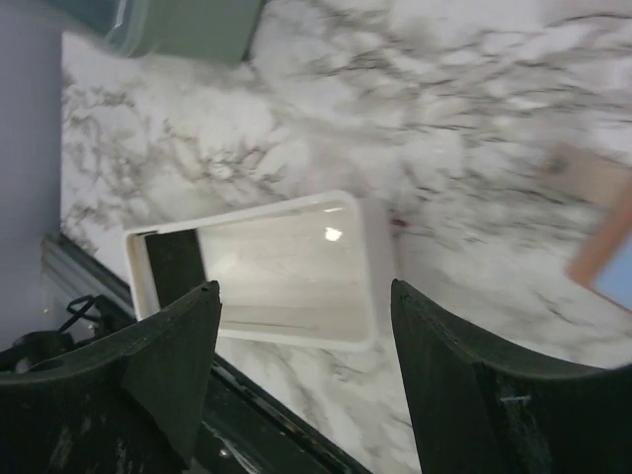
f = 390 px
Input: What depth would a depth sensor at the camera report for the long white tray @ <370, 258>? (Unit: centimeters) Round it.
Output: ~23 cm
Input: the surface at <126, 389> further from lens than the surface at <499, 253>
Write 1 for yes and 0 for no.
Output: 0
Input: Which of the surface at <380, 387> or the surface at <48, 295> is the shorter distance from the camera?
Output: the surface at <380, 387>
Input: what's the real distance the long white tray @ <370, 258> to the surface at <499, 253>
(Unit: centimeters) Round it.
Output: ~8 cm
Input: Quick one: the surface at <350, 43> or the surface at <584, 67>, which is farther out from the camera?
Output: the surface at <350, 43>
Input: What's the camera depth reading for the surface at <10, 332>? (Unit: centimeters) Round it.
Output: ~65 cm
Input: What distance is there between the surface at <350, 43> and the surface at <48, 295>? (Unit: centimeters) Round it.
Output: ~67 cm
